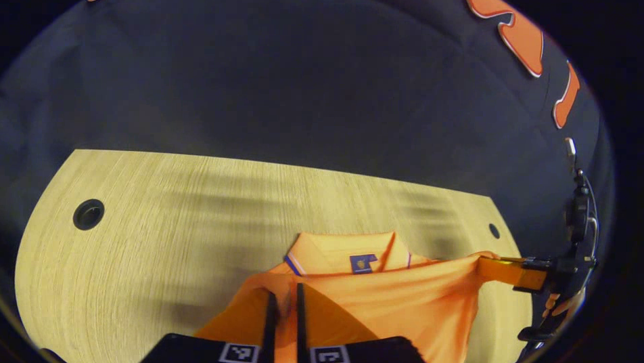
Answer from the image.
> How far away does the surface at (412, 217) sit from the point where this was shot?
A. 57.6 centimetres
B. 36.3 centimetres
B. 36.3 centimetres
> dist the surface at (412, 217) to the surface at (197, 291)?
A. 59.4 centimetres
B. 35.7 centimetres
B. 35.7 centimetres
> Range to the surface at (270, 259)?
A. 23.5 centimetres
B. 81.5 centimetres
C. 151.9 centimetres
D. 43.7 centimetres
A. 23.5 centimetres
